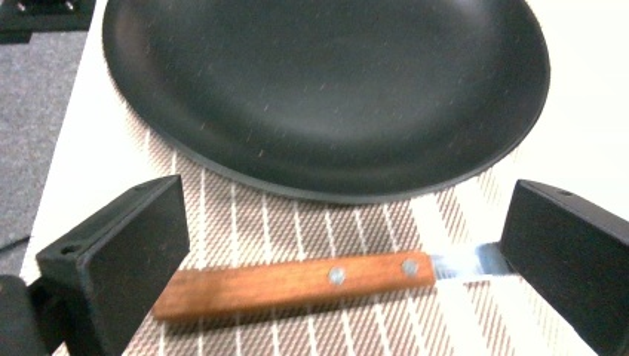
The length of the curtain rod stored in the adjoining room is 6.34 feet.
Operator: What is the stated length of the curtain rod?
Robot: 6.34 feet
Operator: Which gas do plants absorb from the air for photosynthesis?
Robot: Carbon dioxide
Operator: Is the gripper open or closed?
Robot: The gripper is open.
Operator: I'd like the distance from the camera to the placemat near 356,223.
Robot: 13.5 centimeters
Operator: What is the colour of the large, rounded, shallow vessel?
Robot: The vessel is black.
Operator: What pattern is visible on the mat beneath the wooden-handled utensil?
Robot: The mat has a pattern of stripes.
